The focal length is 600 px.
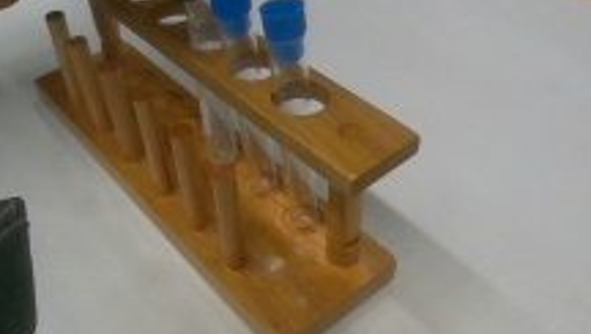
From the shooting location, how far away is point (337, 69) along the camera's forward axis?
0.395 meters

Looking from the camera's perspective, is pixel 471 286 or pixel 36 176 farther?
pixel 36 176

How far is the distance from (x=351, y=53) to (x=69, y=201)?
209 mm

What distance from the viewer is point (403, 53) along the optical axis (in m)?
0.409

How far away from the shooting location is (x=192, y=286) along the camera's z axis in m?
0.270

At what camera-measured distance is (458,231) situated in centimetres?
29.5

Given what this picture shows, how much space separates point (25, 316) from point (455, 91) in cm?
33.2

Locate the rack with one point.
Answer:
(228, 154)

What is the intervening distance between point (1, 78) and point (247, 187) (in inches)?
8.29

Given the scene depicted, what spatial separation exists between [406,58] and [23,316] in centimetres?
35.4

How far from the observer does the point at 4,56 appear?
0.409 m

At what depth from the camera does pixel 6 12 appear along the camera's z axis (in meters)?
0.453

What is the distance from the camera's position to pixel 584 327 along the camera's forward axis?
0.841 feet

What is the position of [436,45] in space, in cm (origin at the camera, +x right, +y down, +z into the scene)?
(9.5, -8.3, 41.6)

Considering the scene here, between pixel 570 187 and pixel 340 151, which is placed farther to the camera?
pixel 570 187

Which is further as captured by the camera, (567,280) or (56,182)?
(56,182)

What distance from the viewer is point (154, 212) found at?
284 mm

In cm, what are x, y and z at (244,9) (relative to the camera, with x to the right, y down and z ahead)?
(-1.9, -5.9, 22.4)
